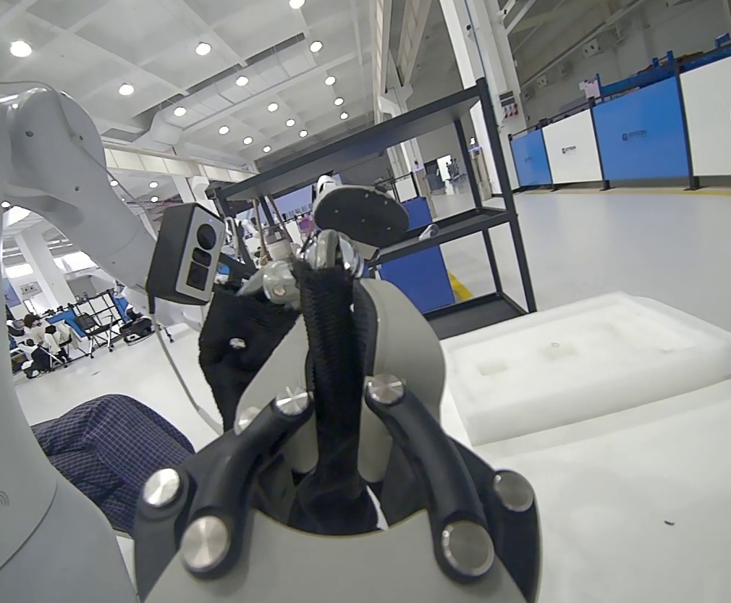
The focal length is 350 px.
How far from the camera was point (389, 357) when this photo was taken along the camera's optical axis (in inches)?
3.59

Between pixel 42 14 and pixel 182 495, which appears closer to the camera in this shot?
pixel 182 495

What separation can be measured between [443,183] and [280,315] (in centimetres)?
620.8

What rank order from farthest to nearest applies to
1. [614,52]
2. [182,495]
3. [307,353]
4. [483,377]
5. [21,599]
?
[614,52] → [483,377] → [21,599] → [307,353] → [182,495]

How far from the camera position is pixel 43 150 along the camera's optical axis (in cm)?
32.3

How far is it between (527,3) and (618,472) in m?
6.549

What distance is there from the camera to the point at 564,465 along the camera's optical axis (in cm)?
34.6

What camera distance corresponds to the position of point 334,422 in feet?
0.337

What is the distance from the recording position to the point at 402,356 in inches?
3.55

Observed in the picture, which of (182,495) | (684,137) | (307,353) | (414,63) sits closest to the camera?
(182,495)

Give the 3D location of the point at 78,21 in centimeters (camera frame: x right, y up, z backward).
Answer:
(-340.7, 334.7, -372.2)

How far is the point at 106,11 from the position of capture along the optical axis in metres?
3.763

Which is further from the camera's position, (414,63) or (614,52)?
(414,63)

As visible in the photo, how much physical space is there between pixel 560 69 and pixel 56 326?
835.8cm

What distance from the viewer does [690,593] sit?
21.4 cm

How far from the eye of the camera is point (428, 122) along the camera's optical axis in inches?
40.75

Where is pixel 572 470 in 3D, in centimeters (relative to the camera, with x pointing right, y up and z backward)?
(20.3, -16.7, -33.8)

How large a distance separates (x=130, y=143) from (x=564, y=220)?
7.012 metres

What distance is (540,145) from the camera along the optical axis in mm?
4942

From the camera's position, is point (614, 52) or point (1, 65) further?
point (614, 52)

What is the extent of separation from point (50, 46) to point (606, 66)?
749.5 centimetres

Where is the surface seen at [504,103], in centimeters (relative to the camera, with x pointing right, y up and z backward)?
(182.5, 264.1, -464.3)

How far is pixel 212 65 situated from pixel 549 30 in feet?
17.750
